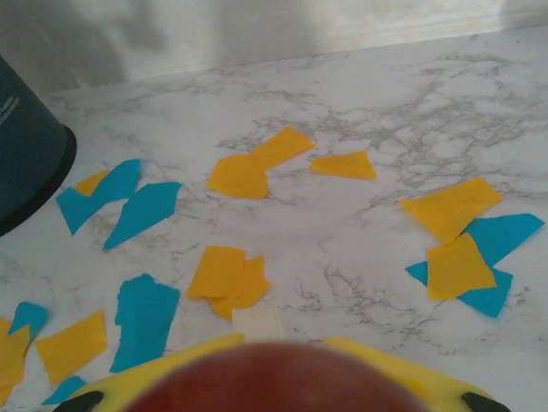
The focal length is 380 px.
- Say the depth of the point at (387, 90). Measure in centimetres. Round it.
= 43
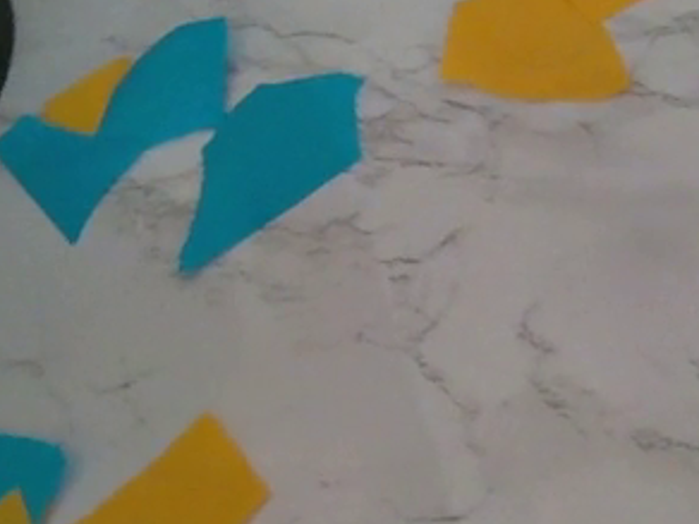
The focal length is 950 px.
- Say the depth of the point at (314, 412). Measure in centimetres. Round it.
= 31
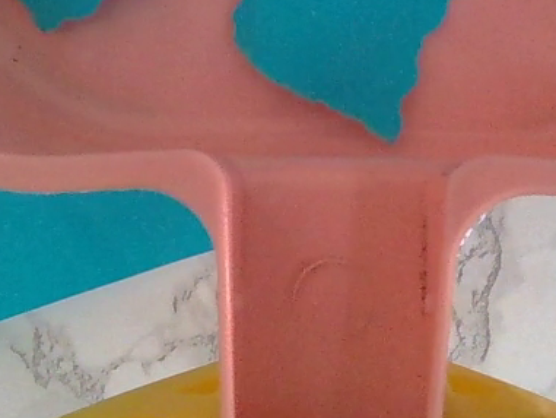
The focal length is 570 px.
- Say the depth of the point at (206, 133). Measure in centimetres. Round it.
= 10
